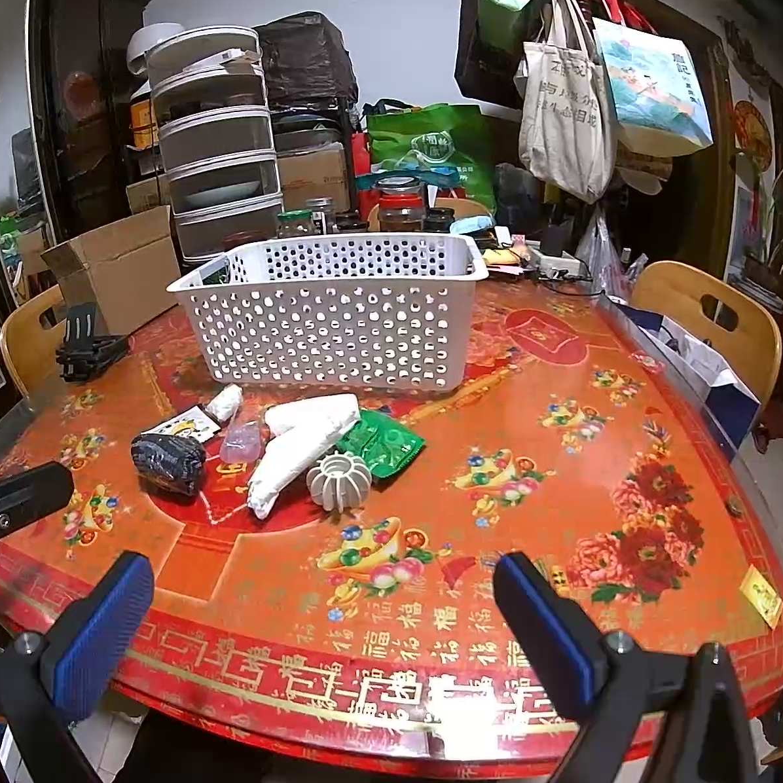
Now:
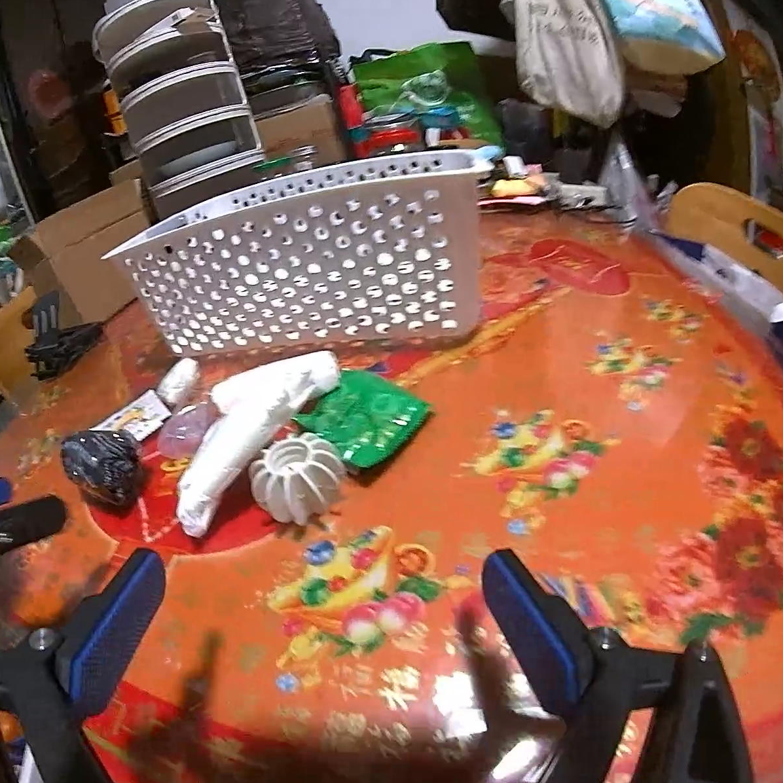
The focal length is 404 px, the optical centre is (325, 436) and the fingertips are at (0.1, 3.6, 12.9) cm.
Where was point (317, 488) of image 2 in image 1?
[358, 488]
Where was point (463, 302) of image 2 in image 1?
[453, 367]
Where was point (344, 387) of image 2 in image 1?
[363, 422]
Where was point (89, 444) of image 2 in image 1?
[166, 444]
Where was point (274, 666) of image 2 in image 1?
[325, 605]
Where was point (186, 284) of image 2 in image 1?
[242, 326]
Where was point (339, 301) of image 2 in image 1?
[363, 357]
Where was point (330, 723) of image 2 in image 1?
[367, 639]
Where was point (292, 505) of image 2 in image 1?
[339, 499]
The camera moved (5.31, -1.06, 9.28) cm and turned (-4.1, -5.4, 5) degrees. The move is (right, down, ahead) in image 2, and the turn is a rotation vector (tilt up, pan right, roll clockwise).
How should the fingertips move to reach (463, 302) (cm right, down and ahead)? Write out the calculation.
Match in image 1: (453, 367)
Lens distortion: too large to triangulate
Estimated depth ~ 25.5 cm
Right of the camera ~ 9.5 cm
Down from the camera ~ -9.2 cm
Offset = (right, down, depth) - fingertips = (9.5, -9.2, 25.5) - (0.1, 3.6, 12.9) = (9.4, -12.8, 12.6) cm
Between the fingers? no
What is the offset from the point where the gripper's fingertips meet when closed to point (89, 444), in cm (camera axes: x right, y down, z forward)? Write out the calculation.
Match in image 1: (166, 444)
Lens distortion: too large to triangulate
Estimated depth ~ 23.0 cm
Right of the camera ~ -15.3 cm
Down from the camera ~ 0.5 cm
Offset = (right, down, depth) - fingertips = (-15.3, 0.5, 23.0) - (0.1, 3.6, 12.9) = (-15.4, -3.1, 10.1) cm
Between the fingers? no
